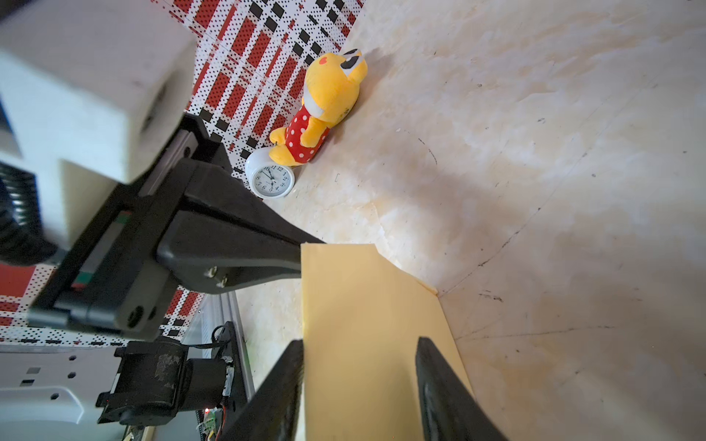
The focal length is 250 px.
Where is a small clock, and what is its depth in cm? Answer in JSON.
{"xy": [270, 178], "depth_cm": 46.1}
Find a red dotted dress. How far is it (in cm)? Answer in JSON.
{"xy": [302, 153], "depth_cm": 41.6}
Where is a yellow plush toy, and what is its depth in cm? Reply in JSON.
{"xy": [334, 75], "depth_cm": 35.8}
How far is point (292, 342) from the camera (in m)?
0.089
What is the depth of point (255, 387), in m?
0.350
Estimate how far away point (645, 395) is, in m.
0.117
